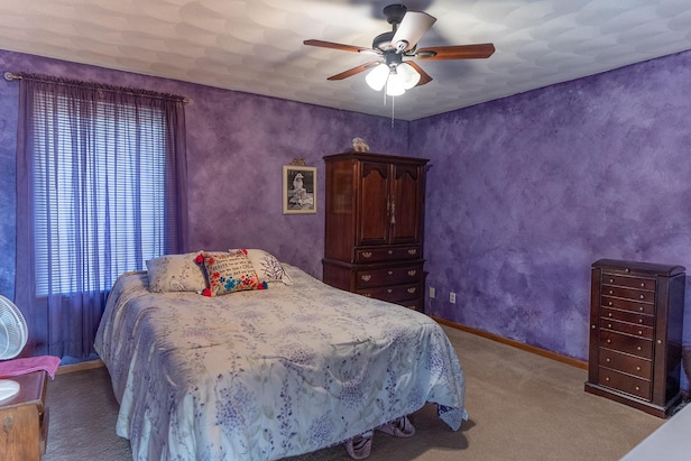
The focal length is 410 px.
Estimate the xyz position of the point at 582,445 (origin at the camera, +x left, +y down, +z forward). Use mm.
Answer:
(-1334, 1211, 2307)

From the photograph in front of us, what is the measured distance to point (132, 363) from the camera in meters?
2.05

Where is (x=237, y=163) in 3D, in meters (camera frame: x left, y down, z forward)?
(1.01, -0.63, 3.81)

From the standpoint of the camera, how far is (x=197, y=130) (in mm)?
3594

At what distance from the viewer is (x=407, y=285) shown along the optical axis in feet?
14.0

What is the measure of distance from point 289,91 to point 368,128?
3.92 ft

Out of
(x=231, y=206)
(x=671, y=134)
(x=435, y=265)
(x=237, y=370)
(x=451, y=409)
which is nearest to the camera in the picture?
(x=237, y=370)

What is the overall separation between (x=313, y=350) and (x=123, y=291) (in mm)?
1684

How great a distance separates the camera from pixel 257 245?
3977 millimetres

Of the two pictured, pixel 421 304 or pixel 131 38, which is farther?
pixel 421 304

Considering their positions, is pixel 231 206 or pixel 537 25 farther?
pixel 231 206

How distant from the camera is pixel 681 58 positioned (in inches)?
112

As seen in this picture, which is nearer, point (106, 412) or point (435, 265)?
point (106, 412)

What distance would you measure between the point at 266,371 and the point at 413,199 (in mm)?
2986

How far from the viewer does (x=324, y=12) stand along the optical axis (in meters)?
2.24

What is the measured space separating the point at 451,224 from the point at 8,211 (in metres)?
3.98

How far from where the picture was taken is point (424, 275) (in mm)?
4462

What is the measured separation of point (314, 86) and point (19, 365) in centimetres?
289

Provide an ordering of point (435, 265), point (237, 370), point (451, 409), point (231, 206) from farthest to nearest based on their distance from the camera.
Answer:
point (435, 265), point (231, 206), point (451, 409), point (237, 370)

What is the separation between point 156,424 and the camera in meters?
1.67

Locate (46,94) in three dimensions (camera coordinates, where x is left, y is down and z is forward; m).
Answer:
(2.16, -0.98, 2.93)

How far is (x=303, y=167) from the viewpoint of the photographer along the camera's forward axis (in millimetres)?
4220

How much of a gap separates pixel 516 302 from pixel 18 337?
378cm
